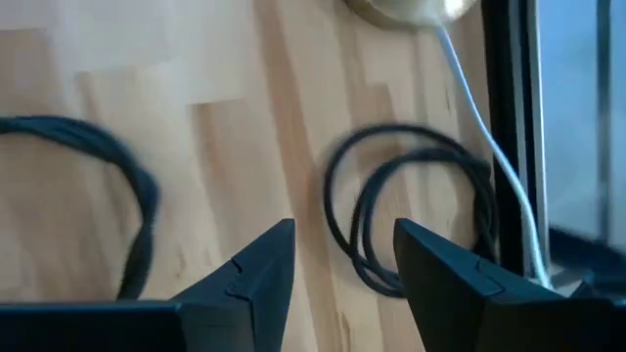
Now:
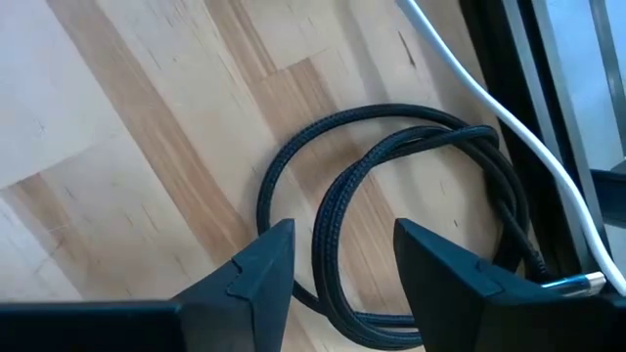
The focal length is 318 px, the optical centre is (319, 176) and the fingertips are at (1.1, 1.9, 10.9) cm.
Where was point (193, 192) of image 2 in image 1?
[293, 147]
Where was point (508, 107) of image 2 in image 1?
[500, 147]
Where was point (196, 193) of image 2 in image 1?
[294, 148]
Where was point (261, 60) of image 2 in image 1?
[359, 77]
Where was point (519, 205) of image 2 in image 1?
[493, 223]
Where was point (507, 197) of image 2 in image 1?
[486, 213]
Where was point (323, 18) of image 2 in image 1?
[402, 61]
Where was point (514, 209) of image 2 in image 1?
[489, 224]
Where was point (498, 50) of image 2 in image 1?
[503, 108]
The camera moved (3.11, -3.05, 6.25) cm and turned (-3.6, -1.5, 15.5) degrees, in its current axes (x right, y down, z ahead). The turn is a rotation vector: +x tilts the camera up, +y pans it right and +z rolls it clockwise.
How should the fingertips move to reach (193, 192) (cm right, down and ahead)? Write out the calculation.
Match in image 1: (293, 147)
Lens distortion: small
Without the rotation = (293, 147) rotated by (3.6, 1.5, -15.5) degrees = (292, 134)
Shift in x = 292 - 193 = 99 px
Pixels from centre = 292 - 319 = -27 px
Depth = (focal length · move right - pixels from centre · move ahead) / shift = (318 · 3.11 - (-27) · 6.25) / 99 = (988.98 - (-168.75)) / 99 = 1157.73 / 99 = 11.7 cm
Right of the camera = (x - centre x) · depth / focal length = (193 - 319) · 11.7 / 318 = -4.6 cm
Down from the camera = (y - centre y) · depth / focal length = (192 - 176) · 11.7 / 318 = 0.6 cm
From the fingertips = (right, down, depth) - fingertips = (-4.6, 0.6, 11.7) - (1.1, 1.9, 10.9) = (-5.7, -1.3, 0.8) cm
Between the fingers? no
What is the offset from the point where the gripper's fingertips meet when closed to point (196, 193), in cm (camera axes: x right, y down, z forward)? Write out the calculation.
Match in image 1: (294, 148)
Lens distortion: small
Without the rotation = (294, 148) rotated by (3.6, 1.5, -15.5) degrees = (293, 135)
Shift in x = 293 - 196 = 97 px
Pixels from centre = 293 - 319 = -26 px
Depth = (focal length · move right - pixels from centre · move ahead) / shift = (318 · 3.11 - (-26) · 6.25) / 97 = (988.98 - (-162.5)) / 97 = 1151.48 / 97 = 11.9 cm
Right of the camera = (x - centre x) · depth / focal length = (196 - 319) · 11.9 / 318 = -4.6 cm
Down from the camera = (y - centre y) · depth / focal length = (193 - 176) · 11.9 / 318 = 0.6 cm
From the fingertips = (right, down, depth) - fingertips = (-4.6, 0.6, 11.9) - (1.1, 1.9, 10.9) = (-5.7, -1.3, 1.0) cm
Between the fingers? no
